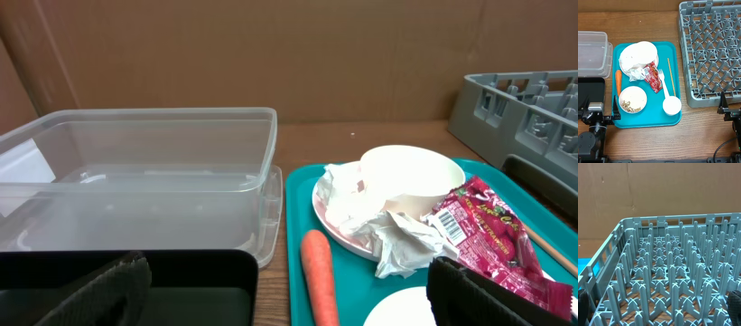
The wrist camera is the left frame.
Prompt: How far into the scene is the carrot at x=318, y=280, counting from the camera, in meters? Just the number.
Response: 0.259

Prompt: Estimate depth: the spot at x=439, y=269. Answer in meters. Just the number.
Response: 0.089

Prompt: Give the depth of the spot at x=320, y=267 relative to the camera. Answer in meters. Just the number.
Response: 0.269

